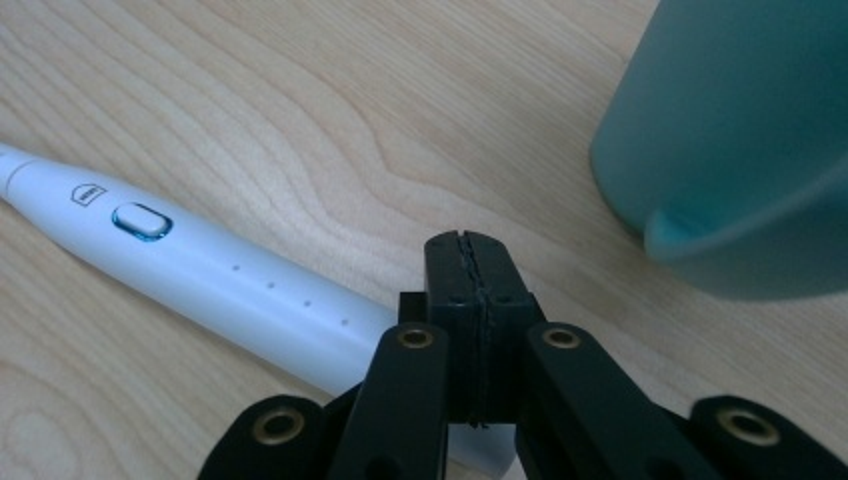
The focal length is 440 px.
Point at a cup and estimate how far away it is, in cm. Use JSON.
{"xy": [739, 129], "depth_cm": 8.5}
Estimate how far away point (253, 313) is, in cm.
11.2
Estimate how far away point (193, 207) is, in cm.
13.6
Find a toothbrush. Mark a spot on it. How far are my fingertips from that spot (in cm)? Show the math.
Where the fingertips would meet: at (457, 265), depth ~ 11.2 cm
Toothbrush: at (201, 265), depth ~ 11.6 cm
Ahead = object depth - fingertip depth = 11.6 - 11.2 = 0.4 cm
Right of the fingertips ~ -6.8 cm
Down from the fingertips ~ 0.0 cm
Total distance = sqrt(ahead**2 + right**2 + down**2) = sqrt(0.4**2 + (-6.8)**2 + 0.0**2) = 6.8 cm
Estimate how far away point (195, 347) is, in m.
0.120
